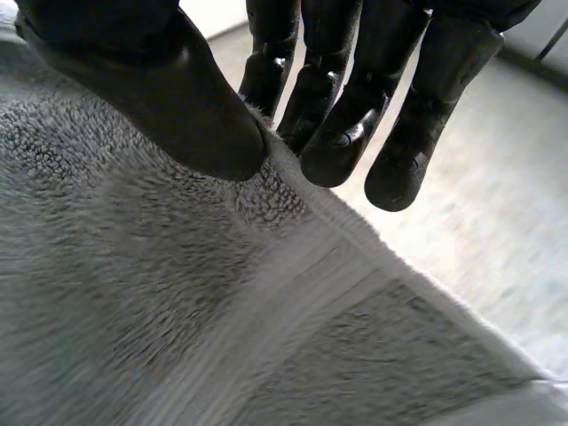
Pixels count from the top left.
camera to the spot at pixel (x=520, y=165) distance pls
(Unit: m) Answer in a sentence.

From where the picture was taken, the spot at pixel (x=520, y=165) is about 0.885 m away.

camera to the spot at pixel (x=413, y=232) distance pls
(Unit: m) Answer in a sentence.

From where the picture was taken, the spot at pixel (x=413, y=232) is about 0.743 m away.

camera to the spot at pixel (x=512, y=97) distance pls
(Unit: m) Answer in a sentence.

From where the picture was taken, the spot at pixel (x=512, y=97) is about 1.046 m away.

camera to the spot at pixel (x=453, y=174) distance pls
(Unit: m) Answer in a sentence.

From where the picture was taken, the spot at pixel (x=453, y=174) is about 0.848 m away.

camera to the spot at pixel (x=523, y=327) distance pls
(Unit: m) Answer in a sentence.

From where the picture was taken, the spot at pixel (x=523, y=327) is about 0.649 m away.

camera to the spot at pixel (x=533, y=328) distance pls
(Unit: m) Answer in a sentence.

From where the picture was taken, the spot at pixel (x=533, y=328) is about 0.650 m away.

